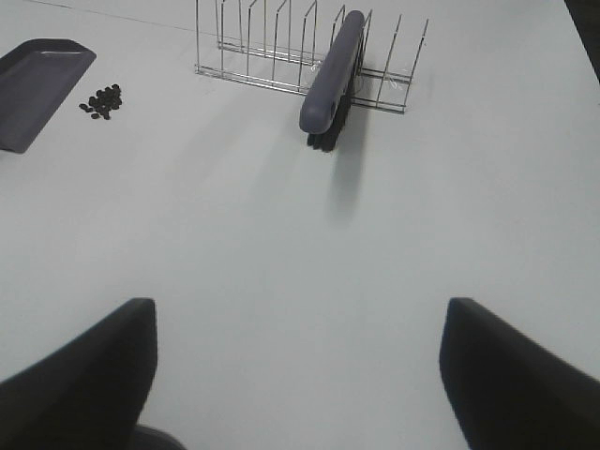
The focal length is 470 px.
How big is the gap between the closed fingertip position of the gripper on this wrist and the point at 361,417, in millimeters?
272

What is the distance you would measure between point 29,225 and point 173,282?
0.16m

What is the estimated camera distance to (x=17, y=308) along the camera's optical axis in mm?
395

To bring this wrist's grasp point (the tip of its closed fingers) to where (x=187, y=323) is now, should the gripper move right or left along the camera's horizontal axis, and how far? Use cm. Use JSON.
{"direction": "left", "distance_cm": 9.6}

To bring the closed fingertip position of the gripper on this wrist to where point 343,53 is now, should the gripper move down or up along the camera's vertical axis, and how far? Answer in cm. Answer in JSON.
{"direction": "up", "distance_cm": 19.9}

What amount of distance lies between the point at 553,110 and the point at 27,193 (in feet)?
2.19

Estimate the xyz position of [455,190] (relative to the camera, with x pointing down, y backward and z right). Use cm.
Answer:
(-2.0, -53.4, 17.6)

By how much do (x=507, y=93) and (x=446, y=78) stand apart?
0.09 m

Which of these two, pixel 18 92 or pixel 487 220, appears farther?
pixel 18 92

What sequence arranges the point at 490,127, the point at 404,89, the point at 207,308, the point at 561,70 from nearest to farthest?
the point at 207,308 → the point at 490,127 → the point at 404,89 → the point at 561,70

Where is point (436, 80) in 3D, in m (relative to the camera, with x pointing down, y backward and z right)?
(-0.189, -0.693, 0.200)

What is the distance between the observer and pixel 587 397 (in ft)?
0.25

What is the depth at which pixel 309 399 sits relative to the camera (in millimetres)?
362

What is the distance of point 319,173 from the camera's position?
536 millimetres

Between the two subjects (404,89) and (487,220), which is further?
(404,89)

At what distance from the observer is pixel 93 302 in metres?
0.41

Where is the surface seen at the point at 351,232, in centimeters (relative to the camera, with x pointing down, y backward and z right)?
(2.4, -48.0, 5.2)

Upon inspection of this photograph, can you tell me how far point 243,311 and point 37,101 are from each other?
1.298 ft

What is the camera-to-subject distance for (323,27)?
2.565 ft

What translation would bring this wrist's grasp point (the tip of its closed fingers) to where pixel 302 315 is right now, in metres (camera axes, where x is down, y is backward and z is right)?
(0.062, -0.291, 0.002)

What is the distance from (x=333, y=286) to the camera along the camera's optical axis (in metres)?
0.43

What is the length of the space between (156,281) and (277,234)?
4.84 inches

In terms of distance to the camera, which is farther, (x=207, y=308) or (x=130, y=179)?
(x=130, y=179)

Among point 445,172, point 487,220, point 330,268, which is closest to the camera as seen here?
point 330,268

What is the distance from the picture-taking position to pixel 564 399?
74 mm

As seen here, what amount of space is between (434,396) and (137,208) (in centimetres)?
32.8

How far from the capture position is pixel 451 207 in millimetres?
516
